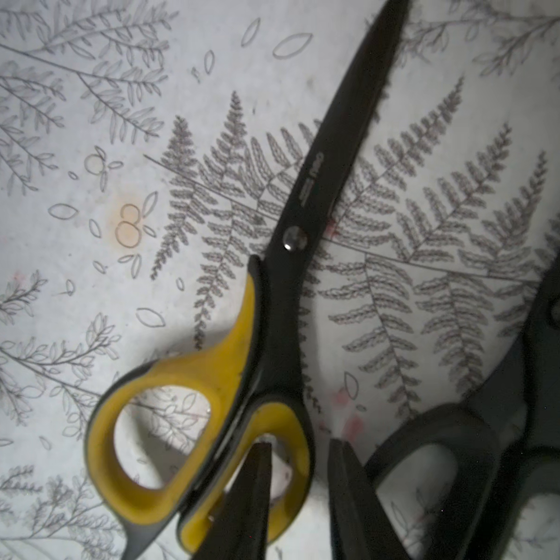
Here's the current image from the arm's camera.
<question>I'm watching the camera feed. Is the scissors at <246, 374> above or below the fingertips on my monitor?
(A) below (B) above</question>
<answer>B</answer>
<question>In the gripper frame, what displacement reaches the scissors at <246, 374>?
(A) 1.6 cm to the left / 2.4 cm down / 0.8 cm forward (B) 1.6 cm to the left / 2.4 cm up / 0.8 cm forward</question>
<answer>B</answer>
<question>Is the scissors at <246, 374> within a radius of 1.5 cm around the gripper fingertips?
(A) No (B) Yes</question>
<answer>A</answer>
